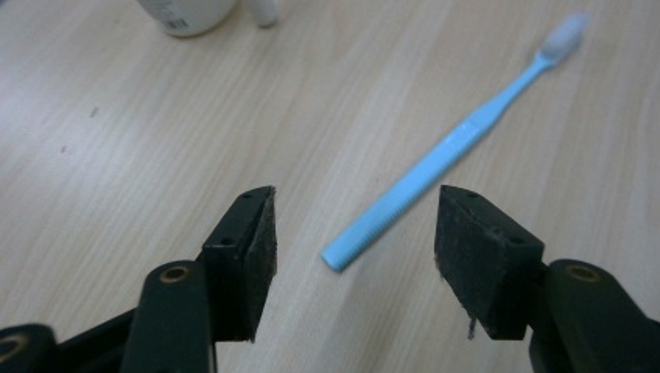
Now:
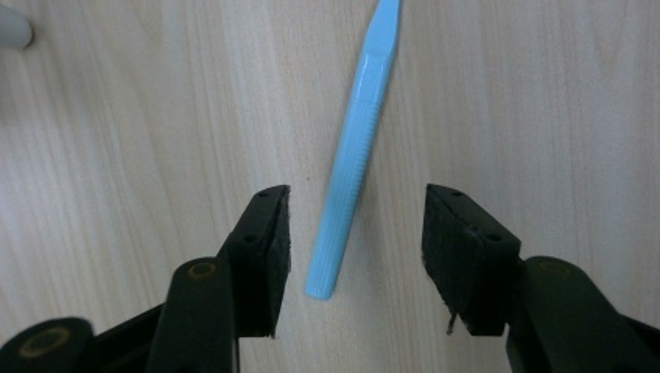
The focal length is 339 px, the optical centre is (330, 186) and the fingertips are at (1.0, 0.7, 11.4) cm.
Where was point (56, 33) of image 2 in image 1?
[284, 28]
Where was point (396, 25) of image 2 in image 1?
[498, 114]
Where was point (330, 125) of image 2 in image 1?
[415, 154]
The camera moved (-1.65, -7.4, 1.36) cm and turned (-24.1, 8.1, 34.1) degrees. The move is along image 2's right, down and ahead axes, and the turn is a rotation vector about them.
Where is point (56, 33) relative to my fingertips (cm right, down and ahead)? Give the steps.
Same point in image 1: (284, 28)
Lens distortion: small
With the camera's turn undone = (284, 28) rotated by (24.1, -8.1, -34.1) degrees = (43, -108)
Shift in y = -108 - 33 = -141 px
Pixels from centre = -108 - 186 = -294 px
Depth = (focal length * move down - pixels from centre * move ahead) / shift = (339 * (-7.4) - (-294) * 1.36) / (-141) = (-2508.6 - (-399.84)) / (-141) = -2108.76 / (-141) = 15.0 cm
Right of the camera ≈ -12.2 cm
Down from the camera ≈ -6.9 cm
From the fingertips = (right, down, depth) - fingertips = (-12.2, -6.9, 15.0) - (1.0, 0.7, 11.4) = (-13.2, -7.6, 3.6) cm
Between the fingers? no
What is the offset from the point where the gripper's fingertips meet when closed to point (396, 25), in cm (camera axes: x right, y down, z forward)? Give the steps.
Same point in image 1: (498, 114)
Lens distortion: small
With the camera's turn undone = (498, 114) rotated by (24.1, -8.1, -34.1) degrees = (351, -138)
Shift in y = -138 - 25 = -163 px
Pixels from centre = -138 - 186 = -324 px
Depth = (focal length * move down - pixels from centre * move ahead) / shift = (339 * (-7.4) - (-324) * 1.36) / (-163) = (-2508.6 - (-440.64)) / (-163) = -2067.96 / (-163) = 12.7 cm
Right of the camera = (x - centre x) * depth / focal length = (396 - 330) * 12.7 / 339 = 2.5 cm
Down from the camera = (y - centre y) * depth / focal length = (25 - 186) * 12.7 / 339 = -6.0 cm
From the fingertips = (right, down, depth) - fingertips = (2.5, -6.0, 12.7) - (1.0, 0.7, 11.4) = (1.5, -6.7, 1.3) cm
Between the fingers? no
